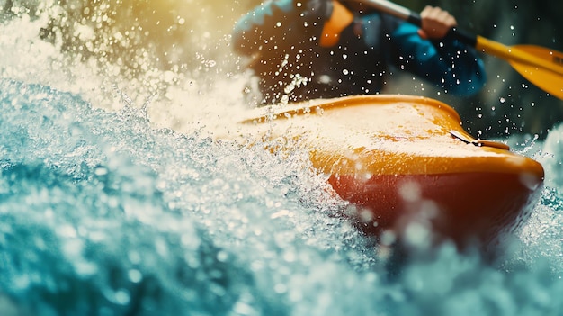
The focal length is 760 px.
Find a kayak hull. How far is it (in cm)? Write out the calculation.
Position in the image: (406, 163)
Edge pixels: (241, 120), (532, 206)
Apparent size = √((532 - 241)² + (206 - 120)²) = 303 px
True size ≈ 65.0 cm
Distance = focal length × true size / apparent size = 760 × 65.0 / 303 = 163.0 cm
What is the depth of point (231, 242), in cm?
150.2
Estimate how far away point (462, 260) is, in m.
1.58
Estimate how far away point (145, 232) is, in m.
1.47
